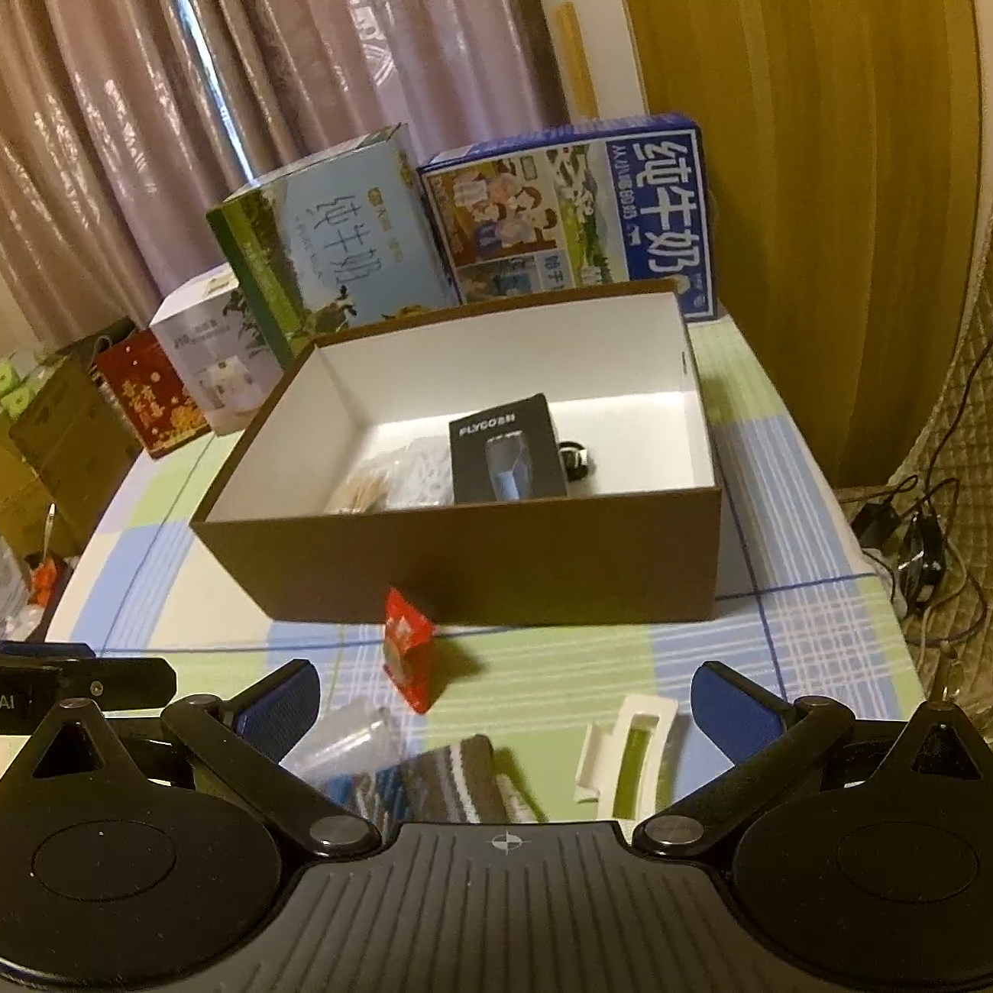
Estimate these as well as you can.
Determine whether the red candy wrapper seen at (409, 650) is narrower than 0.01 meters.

no

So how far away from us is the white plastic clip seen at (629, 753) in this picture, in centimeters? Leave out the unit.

28.5

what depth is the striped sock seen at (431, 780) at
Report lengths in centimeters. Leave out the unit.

29.5

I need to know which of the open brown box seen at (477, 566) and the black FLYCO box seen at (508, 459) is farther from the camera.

black FLYCO box

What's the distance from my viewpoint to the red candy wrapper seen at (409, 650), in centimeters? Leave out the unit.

33.6

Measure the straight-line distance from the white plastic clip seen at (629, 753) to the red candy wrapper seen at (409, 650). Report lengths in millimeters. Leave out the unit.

143

